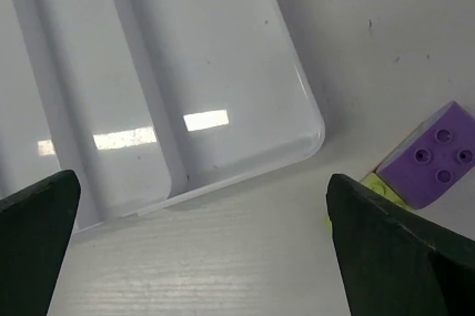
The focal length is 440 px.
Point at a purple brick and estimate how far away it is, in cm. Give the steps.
Location: (450, 142)
Endpoints: (397, 193), (474, 119)
Size in pixels = √((474 − 397)² + (193 − 119)²) = 107 px
Actual size ≈ 5.9 cm
Distance from the camera = focal length × actual size ÷ size in pixels = 440 × 5.9 ÷ 107 = 24.3 cm
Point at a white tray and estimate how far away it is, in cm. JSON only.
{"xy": [11, 65], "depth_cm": 36.2}
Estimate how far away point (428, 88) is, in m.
0.29
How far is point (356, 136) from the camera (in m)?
0.30
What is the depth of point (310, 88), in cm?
28.3
